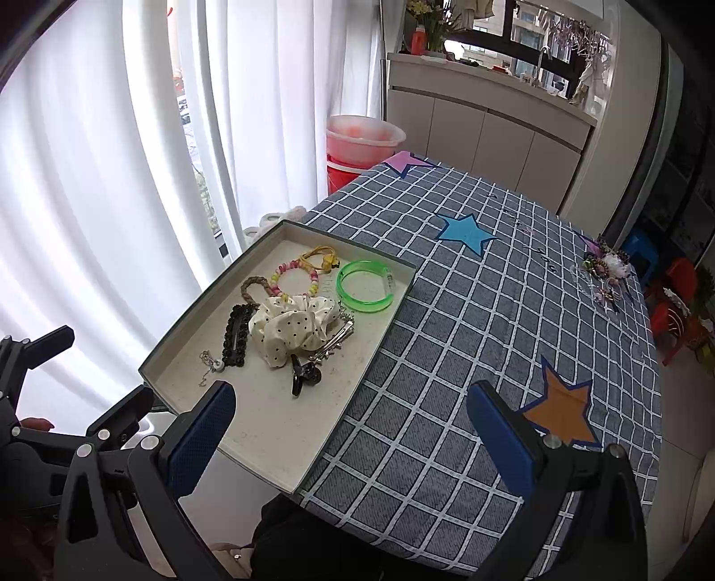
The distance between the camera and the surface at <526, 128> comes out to 100.1 cm.
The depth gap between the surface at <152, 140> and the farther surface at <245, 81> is 15.5 cm.
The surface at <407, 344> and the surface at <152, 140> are 64.4 cm apart.
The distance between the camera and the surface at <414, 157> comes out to 66.1 cm.
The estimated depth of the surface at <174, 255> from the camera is 59.5 cm.
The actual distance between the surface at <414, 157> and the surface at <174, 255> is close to 69.0 cm.
